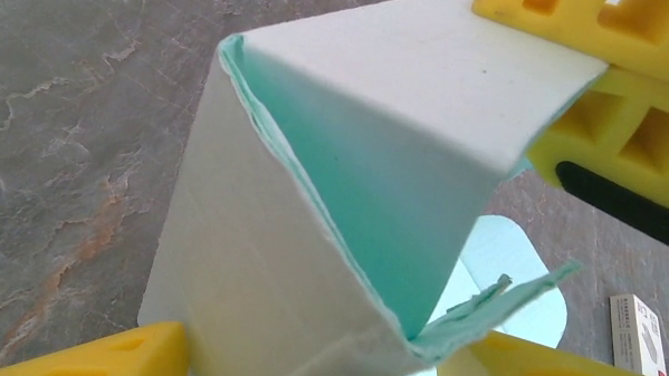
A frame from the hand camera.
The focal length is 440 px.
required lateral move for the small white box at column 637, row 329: right
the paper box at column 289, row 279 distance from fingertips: 1.6 in
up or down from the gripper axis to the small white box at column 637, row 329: down
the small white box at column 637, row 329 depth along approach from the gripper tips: 5.5 in
